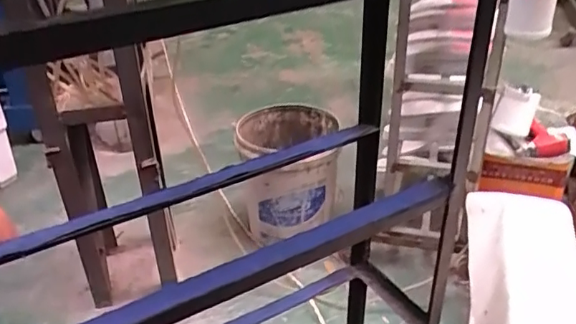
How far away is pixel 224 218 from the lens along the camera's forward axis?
1.71 m

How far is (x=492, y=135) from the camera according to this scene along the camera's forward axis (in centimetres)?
145.8

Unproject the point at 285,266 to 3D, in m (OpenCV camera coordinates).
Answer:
(-0.003, 0.118, 0.611)

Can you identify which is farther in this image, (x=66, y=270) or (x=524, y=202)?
(x=66, y=270)

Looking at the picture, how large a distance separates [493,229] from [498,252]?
9.5 cm

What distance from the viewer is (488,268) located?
123.2 centimetres

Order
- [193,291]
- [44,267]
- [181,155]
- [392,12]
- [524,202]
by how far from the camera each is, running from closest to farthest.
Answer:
[193,291], [392,12], [524,202], [44,267], [181,155]

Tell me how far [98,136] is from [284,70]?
3.594 ft

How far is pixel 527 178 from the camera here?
1.48 meters

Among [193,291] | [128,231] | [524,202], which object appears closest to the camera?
[193,291]

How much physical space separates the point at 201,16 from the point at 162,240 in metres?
1.35

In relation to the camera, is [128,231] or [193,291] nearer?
[193,291]

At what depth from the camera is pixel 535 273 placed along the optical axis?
110.8 cm

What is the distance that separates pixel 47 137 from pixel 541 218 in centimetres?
126.3

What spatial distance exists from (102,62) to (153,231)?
0.55 meters

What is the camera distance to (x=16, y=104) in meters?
2.04

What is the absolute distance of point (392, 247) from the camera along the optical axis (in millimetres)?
1614

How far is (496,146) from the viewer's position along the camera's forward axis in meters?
1.46

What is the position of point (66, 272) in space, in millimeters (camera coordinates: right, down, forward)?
(-607, 304, 1485)

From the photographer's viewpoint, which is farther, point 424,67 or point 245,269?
point 424,67

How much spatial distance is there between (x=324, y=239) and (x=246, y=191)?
97.1 cm

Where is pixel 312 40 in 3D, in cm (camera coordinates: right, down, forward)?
(12.9, -63.3, 282.0)

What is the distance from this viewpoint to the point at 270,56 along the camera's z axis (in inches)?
115.24
